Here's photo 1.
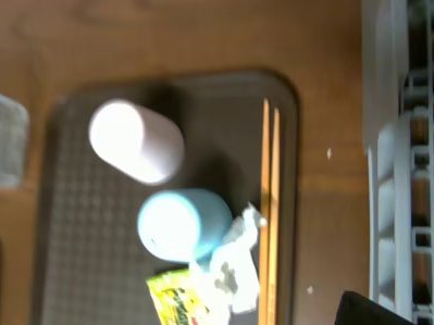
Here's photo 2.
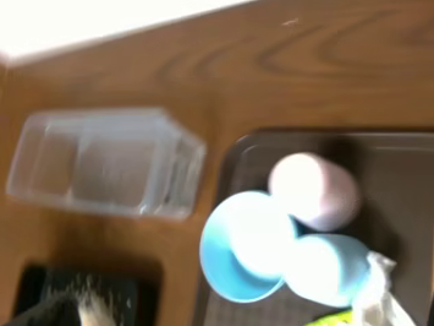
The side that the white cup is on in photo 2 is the right.
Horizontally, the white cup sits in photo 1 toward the left.
